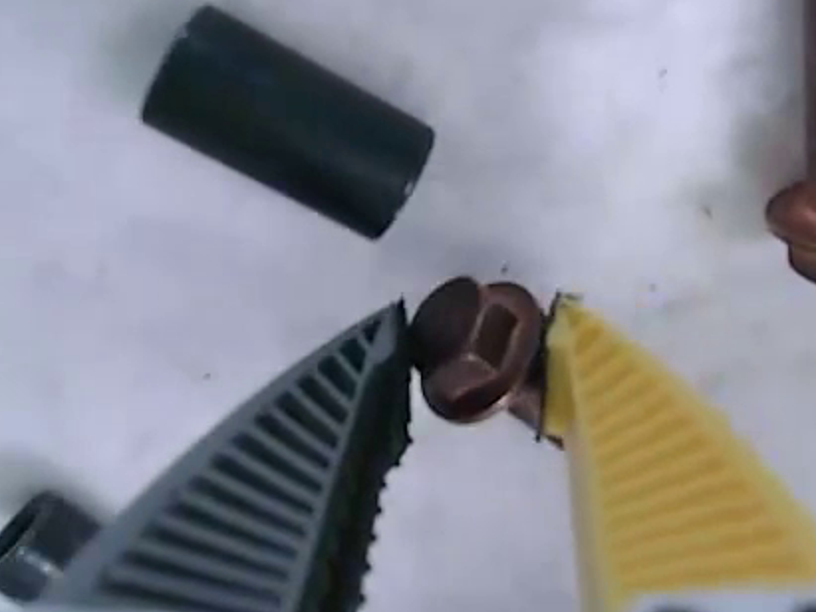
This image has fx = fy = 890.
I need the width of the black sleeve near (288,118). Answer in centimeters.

1.8 cm

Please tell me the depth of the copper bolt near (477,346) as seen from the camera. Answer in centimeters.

11.8 cm

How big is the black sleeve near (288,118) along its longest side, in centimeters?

3.5 cm

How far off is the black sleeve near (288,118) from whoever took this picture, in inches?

4.6 in

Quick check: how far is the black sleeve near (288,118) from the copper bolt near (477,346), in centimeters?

3.9 cm

